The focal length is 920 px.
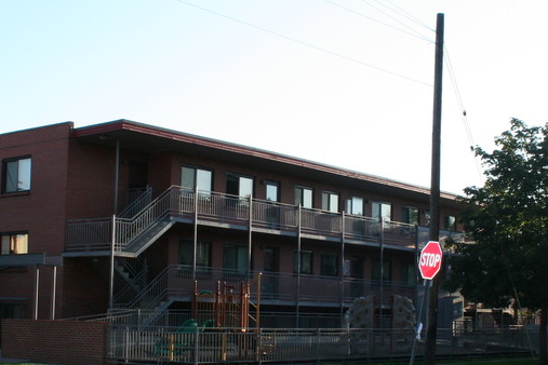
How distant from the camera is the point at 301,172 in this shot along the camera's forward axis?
128 feet

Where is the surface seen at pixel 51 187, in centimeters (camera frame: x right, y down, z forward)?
(-794, 18, 3276)

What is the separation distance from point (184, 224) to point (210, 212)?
105 centimetres

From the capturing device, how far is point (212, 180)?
1410 inches

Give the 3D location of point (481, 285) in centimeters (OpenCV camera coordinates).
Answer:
(678, 338, 2987)

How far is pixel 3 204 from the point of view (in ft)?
114

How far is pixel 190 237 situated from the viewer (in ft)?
113

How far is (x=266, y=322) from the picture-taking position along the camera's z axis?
1416 inches

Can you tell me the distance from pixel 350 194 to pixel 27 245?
16143 millimetres

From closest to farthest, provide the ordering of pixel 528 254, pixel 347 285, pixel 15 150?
pixel 528 254, pixel 15 150, pixel 347 285

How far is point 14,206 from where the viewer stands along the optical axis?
112 feet

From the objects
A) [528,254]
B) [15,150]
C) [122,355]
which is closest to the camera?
[122,355]

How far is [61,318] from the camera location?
104 ft

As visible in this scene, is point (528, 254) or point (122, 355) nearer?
point (122, 355)

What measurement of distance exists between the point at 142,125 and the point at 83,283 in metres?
6.12

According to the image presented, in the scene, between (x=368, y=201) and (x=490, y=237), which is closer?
(x=490, y=237)

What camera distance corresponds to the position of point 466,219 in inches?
1214

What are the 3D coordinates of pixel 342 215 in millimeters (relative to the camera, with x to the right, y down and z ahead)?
(2919, 1427, 39380)

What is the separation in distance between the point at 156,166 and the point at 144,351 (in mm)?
12199

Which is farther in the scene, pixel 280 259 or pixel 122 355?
pixel 280 259

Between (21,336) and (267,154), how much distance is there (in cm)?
1342

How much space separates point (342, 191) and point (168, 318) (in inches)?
530

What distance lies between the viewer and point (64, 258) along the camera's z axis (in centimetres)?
3195
